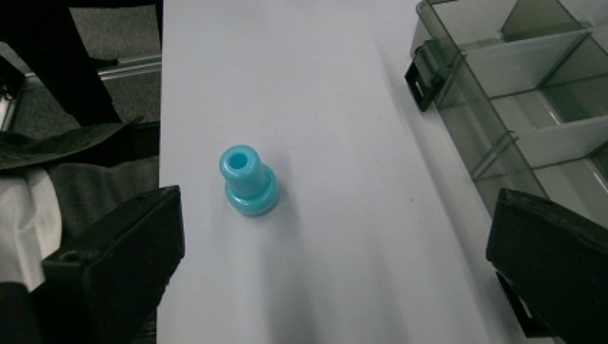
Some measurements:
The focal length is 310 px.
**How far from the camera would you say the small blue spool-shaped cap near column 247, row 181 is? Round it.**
That's 5 inches.

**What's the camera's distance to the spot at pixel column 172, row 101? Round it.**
Depth: 8 inches.

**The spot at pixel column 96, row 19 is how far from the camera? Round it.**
Somewhere near 52 inches.

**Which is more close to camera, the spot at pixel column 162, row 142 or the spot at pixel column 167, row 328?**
Closer: the spot at pixel column 167, row 328

